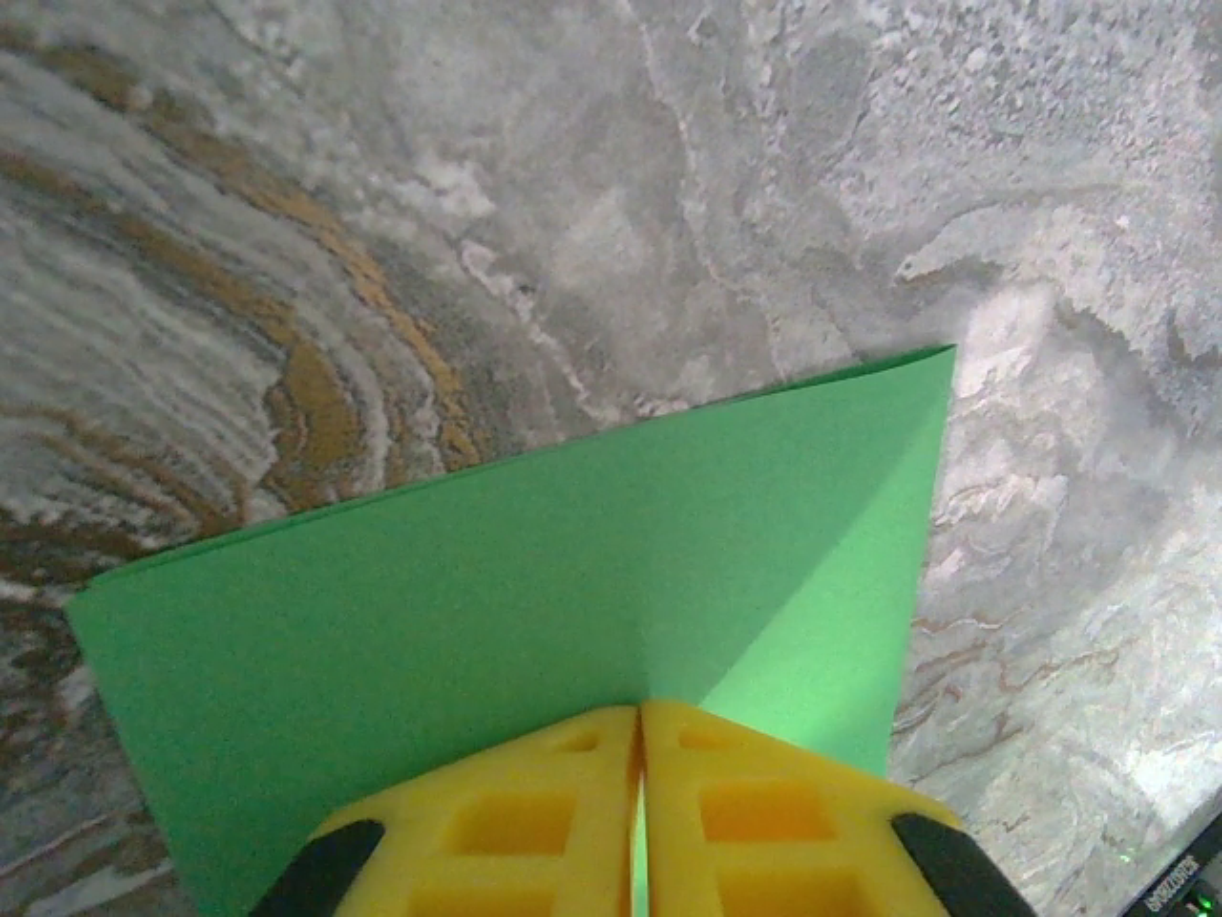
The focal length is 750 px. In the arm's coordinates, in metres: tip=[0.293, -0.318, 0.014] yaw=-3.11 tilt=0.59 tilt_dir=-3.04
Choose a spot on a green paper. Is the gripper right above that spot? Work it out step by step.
Green paper: pixel (718, 554)
Going straight down, the gripper lands at: (630, 741)
Gap right in the picture ≈ 0.011 m
Gap up in the picture ≈ 0.025 m
Picture right, in the arm's axes = (cos(yaw), sin(yaw)) = (cos(-3.11), sin(-3.11)) = (-1.000, -0.032)
Picture up, in the arm's axes = (-sin(yaw), cos(yaw)) = (0.032, -1.000)
Move = gap right * picture right + gap up * picture up = 0.011 * (-1.000, -0.032) + 0.025 * (0.032, -1.000) = (-0.010, -0.025) m
New position = tip + move = (0.293, -0.318) + (-0.010, -0.025) = (0.283, -0.343) m
Distance to move = sqrt((-0.010)^2 + (-0.025)^2) = 0.027 m
Lined up (within 0.02 m)? 0.027 >= 0.02, so no
